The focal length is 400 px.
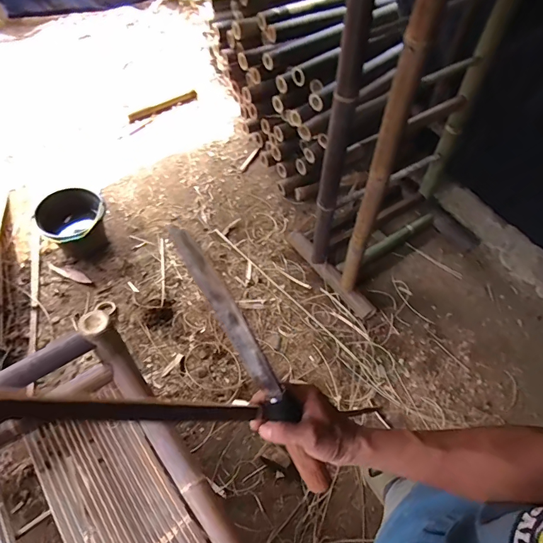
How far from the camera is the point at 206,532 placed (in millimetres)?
922

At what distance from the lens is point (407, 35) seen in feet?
2.68

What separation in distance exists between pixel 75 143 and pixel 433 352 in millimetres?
1936

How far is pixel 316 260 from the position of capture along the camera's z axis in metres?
1.66

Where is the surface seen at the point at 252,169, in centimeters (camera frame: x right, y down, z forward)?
(-9.8, -52.0, 203.0)

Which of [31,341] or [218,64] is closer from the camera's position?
[31,341]

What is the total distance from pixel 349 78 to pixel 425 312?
1019mm

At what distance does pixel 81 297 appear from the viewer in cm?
160.9

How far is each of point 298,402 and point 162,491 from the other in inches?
28.15

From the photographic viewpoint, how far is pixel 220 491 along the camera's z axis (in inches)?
49.47

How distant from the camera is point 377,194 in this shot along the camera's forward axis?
3.813ft

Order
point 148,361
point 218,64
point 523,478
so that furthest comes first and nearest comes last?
point 218,64, point 148,361, point 523,478

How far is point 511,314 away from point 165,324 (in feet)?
4.58

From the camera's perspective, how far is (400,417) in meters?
1.39

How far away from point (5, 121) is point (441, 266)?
2403mm

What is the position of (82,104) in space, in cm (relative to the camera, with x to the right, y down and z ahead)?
(-112.2, -99.1, 236.9)

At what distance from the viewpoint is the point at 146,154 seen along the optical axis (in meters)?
2.05

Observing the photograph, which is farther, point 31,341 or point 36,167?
point 36,167

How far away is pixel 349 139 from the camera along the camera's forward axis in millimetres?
1206

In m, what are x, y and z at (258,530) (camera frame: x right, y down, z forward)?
(-0.038, 0.764, 1.181)

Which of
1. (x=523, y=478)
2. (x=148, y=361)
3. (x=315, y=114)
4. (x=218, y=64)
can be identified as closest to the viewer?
(x=523, y=478)

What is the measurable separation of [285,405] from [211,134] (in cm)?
199.4
